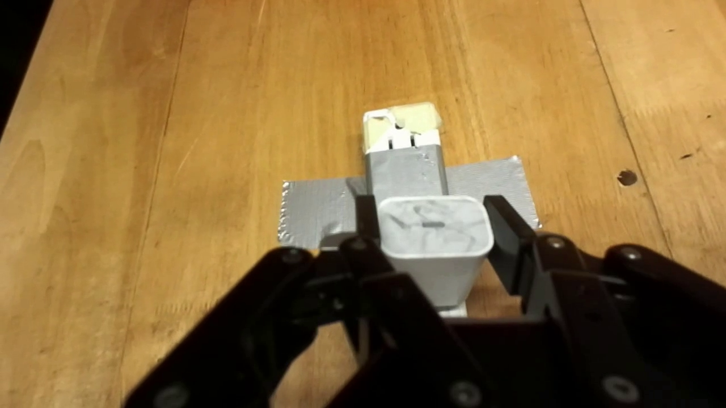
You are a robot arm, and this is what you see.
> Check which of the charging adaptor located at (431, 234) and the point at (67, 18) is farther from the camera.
point at (67, 18)
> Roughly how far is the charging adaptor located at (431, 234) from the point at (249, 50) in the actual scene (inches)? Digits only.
10.3
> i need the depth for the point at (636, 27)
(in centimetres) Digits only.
28.0
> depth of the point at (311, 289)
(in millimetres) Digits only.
113
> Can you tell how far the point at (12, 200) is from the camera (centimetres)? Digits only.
32.0
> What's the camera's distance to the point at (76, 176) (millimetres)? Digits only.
318
